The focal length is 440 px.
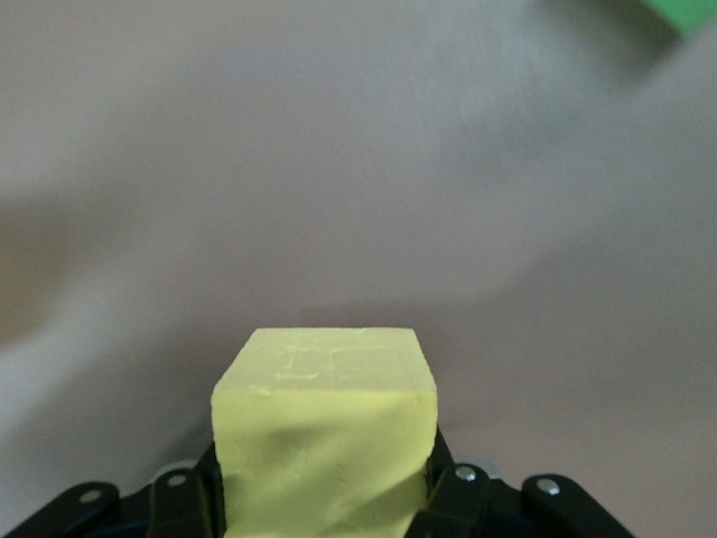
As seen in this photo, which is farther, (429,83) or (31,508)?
(31,508)

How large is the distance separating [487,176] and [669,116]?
0.268ft

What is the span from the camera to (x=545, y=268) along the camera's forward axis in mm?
196

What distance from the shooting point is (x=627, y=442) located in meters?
0.202

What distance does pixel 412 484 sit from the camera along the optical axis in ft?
0.403

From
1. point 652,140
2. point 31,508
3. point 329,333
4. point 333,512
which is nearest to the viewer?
point 333,512

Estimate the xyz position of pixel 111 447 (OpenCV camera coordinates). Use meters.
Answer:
(-0.124, 0.088, 0.214)

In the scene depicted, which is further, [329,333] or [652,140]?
[652,140]

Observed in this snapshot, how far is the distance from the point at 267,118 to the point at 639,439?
228mm

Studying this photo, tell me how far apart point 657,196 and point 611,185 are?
21 mm

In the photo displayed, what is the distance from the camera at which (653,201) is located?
19.0 cm

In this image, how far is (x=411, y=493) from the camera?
0.405ft

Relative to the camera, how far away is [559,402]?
0.202m

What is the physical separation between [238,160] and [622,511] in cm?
24.5

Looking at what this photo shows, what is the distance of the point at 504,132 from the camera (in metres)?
0.190

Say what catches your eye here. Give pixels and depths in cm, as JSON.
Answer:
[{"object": "yellow block", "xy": [326, 437], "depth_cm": 12.0}]

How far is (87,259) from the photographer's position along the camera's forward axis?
0.669ft

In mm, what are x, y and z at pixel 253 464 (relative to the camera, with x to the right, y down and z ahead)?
(-30, 54, 121)
